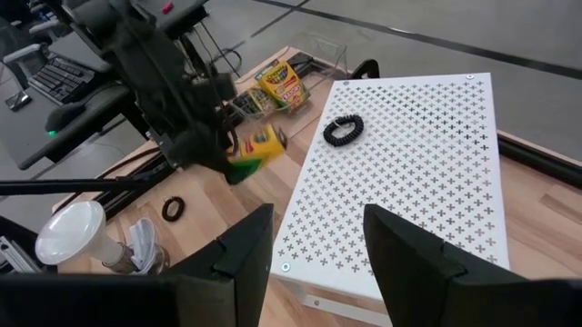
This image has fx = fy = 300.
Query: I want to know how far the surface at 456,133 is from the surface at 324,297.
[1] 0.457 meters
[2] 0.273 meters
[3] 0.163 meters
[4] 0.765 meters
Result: 2
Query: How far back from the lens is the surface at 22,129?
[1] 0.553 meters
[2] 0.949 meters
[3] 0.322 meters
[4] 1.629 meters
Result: 2
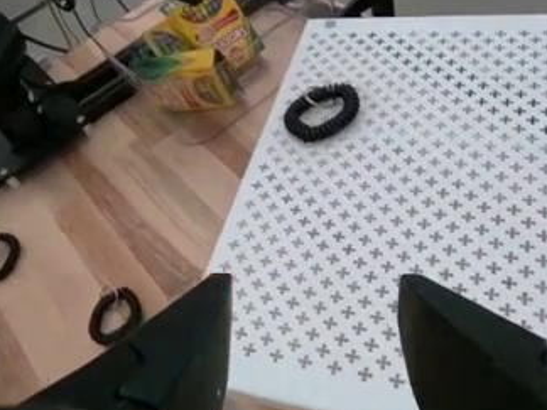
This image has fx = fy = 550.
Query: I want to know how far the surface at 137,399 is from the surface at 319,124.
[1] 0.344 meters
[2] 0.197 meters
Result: 1
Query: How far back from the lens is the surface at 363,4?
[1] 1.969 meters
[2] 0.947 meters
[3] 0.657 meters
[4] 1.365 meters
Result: 3
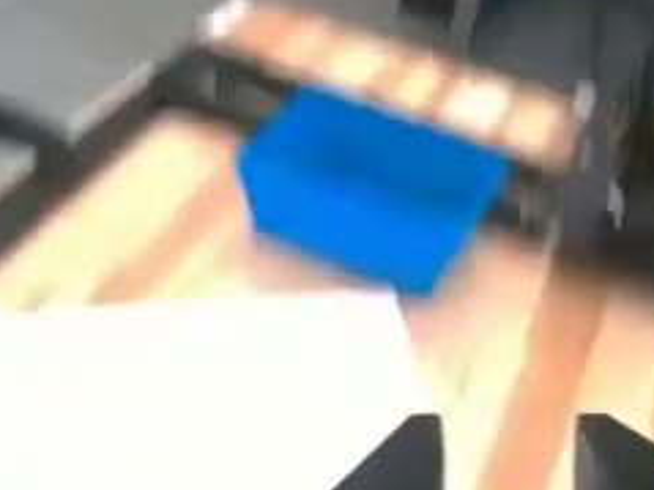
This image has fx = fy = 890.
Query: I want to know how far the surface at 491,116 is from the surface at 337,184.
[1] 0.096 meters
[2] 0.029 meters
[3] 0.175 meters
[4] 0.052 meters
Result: 3
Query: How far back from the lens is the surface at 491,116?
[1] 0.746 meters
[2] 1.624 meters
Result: 1
